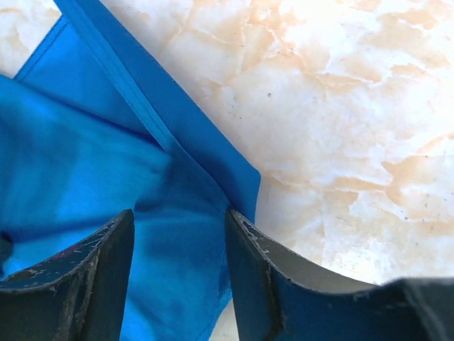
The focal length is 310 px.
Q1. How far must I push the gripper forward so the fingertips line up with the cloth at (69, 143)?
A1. Approx. 1.6 inches

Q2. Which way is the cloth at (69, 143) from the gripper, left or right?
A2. Left

